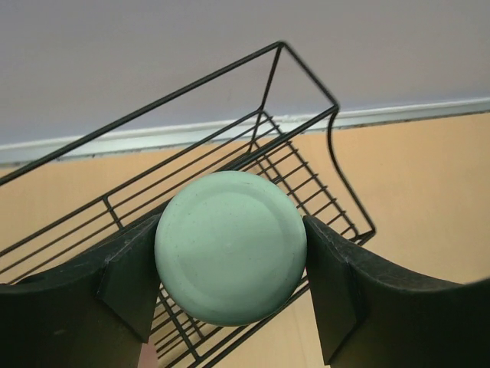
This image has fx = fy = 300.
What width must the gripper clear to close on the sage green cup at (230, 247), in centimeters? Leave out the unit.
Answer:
6
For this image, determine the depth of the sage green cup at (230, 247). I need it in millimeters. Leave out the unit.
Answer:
117
